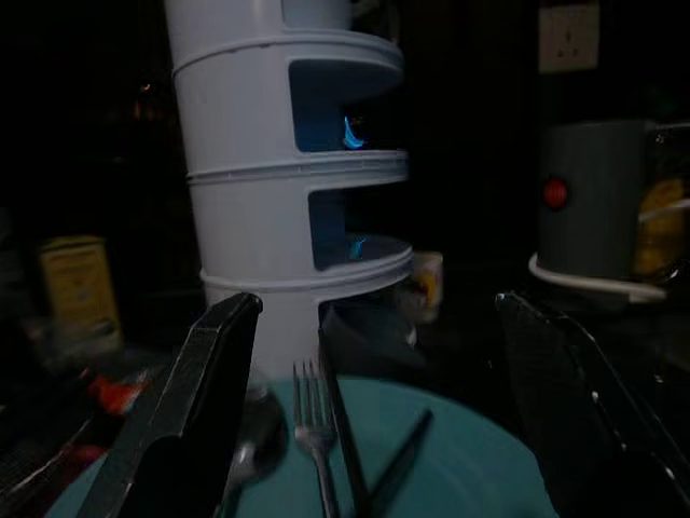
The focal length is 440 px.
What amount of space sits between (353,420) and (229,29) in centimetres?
31.6

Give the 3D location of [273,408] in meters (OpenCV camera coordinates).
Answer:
(-0.042, 0.087, 0.247)

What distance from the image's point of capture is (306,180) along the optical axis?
0.387 m

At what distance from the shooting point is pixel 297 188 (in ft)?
1.266

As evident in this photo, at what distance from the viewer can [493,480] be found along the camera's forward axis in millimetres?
197

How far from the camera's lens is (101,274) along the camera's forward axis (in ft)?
1.706

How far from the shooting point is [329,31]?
362mm

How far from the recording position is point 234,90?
1.214 feet

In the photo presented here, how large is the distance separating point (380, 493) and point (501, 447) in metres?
0.065

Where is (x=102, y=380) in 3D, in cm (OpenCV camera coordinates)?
(-22.2, 11.4, 39.4)

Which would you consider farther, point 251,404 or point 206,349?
point 251,404

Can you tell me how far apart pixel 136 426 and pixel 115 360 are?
45.4 cm

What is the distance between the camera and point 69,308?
1.629 ft

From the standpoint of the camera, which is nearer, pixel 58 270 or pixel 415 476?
pixel 415 476

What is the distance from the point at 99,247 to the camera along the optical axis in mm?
518

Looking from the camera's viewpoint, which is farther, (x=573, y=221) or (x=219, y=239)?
(x=573, y=221)

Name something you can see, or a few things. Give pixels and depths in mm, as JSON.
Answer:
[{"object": "knife", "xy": [343, 433], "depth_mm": 232}, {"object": "fork", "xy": [311, 433], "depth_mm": 239}, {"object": "white tiered rack", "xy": [271, 174], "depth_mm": 382}, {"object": "spoon", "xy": [250, 447], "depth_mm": 219}]
